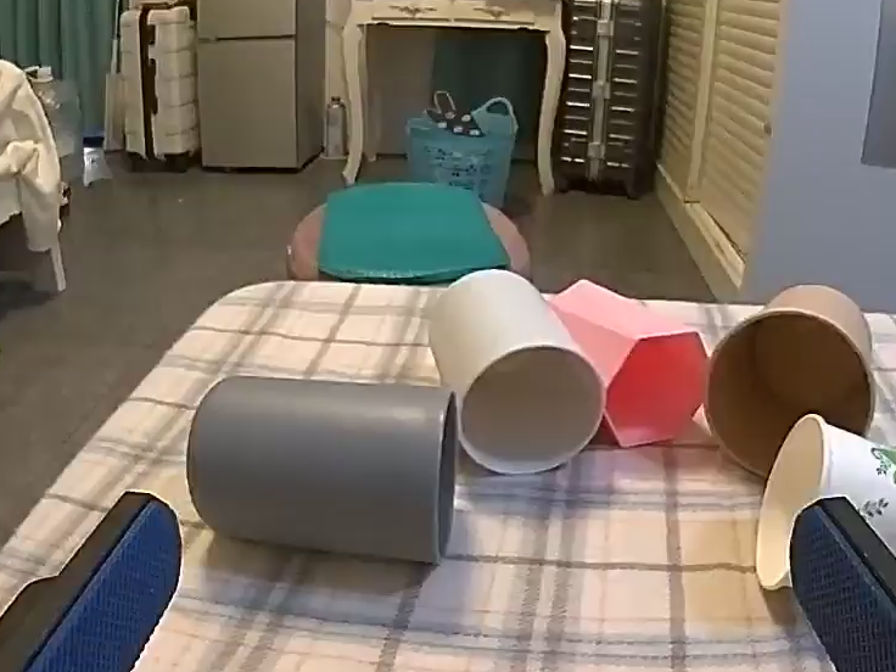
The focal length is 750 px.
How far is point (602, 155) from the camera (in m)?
2.55
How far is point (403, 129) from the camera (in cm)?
281.8
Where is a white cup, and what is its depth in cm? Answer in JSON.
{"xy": [511, 370], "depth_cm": 33.5}
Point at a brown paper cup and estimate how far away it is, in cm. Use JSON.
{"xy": [798, 376], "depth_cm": 40.5}
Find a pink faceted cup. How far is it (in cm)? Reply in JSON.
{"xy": [633, 364], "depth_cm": 35.4}
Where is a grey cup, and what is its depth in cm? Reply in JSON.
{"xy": [323, 470], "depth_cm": 26.4}
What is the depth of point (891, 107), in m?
1.35
